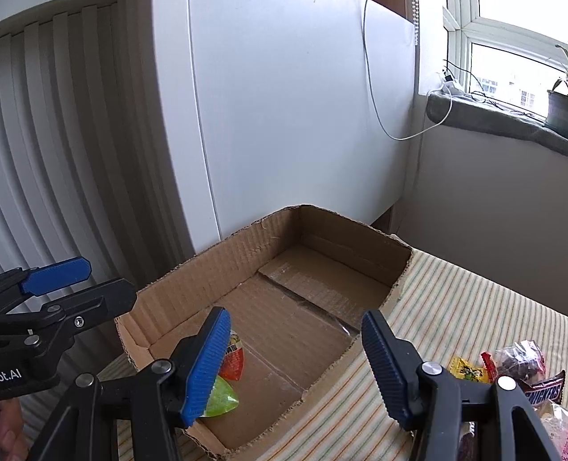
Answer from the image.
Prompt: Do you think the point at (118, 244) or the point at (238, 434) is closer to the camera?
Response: the point at (238, 434)

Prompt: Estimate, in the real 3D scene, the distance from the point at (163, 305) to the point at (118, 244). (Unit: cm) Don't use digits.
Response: sixteen centimetres

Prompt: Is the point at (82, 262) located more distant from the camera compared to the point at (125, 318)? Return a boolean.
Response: false

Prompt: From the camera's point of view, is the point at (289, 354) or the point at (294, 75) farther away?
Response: the point at (294, 75)

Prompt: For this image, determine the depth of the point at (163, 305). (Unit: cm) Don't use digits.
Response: twenty-five centimetres

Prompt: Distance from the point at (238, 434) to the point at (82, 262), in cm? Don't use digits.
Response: eighteen centimetres

